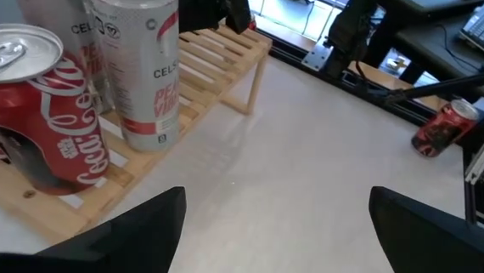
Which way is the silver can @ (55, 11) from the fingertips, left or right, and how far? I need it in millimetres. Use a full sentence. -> The side-to-side move that centers the gripper on the silver can @ (55, 11) is 153 millimetres to the left.
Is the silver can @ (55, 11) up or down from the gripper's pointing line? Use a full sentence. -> In the gripper's frame, pointing straight at the silver can @ (55, 11) requires the gripper to move up.
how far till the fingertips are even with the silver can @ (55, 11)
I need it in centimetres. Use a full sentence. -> Along where the gripper points, the separation between its tips and the silver can @ (55, 11) is 12.5 centimetres.
